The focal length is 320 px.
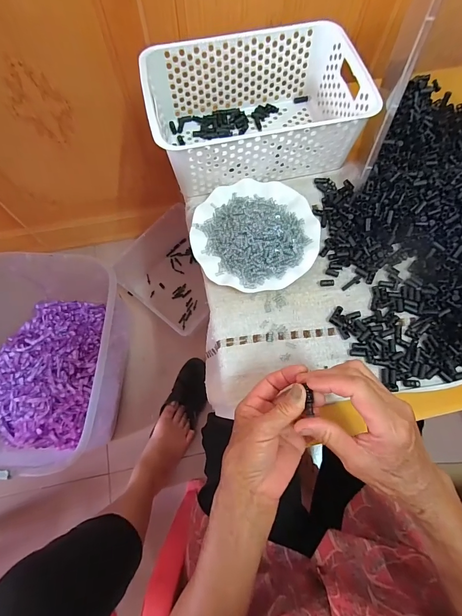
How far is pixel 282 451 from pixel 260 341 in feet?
0.495

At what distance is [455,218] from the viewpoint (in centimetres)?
43.4

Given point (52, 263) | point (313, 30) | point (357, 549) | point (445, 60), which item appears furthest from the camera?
point (52, 263)

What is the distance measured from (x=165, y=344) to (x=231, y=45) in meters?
0.727

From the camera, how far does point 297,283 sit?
46.1 cm

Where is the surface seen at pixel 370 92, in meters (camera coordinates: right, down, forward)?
(0.191, -0.296, 0.438)

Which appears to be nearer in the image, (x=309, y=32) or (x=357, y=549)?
(x=357, y=549)

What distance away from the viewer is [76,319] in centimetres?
91.4

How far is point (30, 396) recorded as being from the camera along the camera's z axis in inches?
30.49

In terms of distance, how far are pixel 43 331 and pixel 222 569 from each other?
77.4 centimetres

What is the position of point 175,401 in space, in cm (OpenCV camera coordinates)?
(-14.4, 24.5, 83.4)

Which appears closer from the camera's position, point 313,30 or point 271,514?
point 271,514

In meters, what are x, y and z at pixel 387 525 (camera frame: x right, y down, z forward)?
(0.208, 0.288, 0.423)

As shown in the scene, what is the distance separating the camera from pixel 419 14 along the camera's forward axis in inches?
25.44

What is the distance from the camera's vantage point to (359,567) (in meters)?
0.362

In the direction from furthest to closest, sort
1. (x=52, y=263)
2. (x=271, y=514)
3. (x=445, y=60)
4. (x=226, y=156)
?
(x=52, y=263)
(x=445, y=60)
(x=226, y=156)
(x=271, y=514)

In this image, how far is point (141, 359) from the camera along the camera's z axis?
0.930m

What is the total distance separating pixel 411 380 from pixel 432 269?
16.1 centimetres

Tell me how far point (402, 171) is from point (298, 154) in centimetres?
14.8

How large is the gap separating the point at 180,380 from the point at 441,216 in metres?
0.672

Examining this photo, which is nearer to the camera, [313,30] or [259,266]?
[259,266]

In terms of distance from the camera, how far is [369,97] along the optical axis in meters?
0.441

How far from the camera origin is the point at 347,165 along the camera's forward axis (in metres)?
0.526
